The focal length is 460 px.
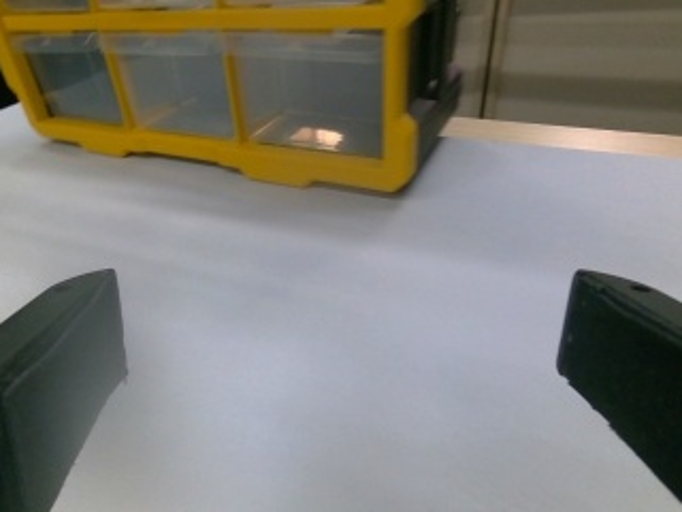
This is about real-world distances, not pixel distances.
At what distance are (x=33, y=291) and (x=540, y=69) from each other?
1.577 m

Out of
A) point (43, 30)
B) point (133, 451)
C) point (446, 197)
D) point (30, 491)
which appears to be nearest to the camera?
point (30, 491)

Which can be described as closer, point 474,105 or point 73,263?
point 73,263

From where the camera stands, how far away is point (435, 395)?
0.638ft

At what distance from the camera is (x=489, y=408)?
189 mm

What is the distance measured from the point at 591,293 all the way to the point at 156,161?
387 millimetres

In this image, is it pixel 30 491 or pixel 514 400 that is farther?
pixel 514 400

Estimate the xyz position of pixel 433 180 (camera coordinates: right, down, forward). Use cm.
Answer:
(6.7, -5.6, 34.8)

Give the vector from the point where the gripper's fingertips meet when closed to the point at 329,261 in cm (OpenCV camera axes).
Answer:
(-0.6, -0.3, 15.9)

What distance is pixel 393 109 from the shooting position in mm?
289

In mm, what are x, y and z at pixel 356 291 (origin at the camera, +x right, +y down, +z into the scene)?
(8, 19, 250)

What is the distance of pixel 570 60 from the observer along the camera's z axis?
4.709 ft

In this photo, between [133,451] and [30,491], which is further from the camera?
[133,451]

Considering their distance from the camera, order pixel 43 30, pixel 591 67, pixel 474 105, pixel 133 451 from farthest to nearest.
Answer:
pixel 474 105
pixel 591 67
pixel 43 30
pixel 133 451

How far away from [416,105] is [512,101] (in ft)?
4.623

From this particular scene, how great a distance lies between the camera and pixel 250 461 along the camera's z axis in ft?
0.562

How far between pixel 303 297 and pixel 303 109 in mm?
149

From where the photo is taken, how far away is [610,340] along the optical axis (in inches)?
3.34

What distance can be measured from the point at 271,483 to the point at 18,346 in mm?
126

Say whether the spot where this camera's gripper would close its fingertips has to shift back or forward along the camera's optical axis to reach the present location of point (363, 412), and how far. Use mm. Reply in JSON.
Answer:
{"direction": "forward", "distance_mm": 75}

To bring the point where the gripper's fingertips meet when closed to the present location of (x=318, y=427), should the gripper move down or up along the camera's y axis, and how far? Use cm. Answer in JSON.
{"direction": "down", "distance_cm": 6.1}

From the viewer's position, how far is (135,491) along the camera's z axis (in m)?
0.162

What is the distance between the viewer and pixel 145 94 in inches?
14.80

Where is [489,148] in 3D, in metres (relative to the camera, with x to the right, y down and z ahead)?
(0.119, -0.088, 0.389)

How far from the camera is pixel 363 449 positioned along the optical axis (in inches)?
6.91

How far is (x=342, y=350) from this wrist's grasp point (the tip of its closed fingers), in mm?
109

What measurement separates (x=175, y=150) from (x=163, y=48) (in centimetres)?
8.4
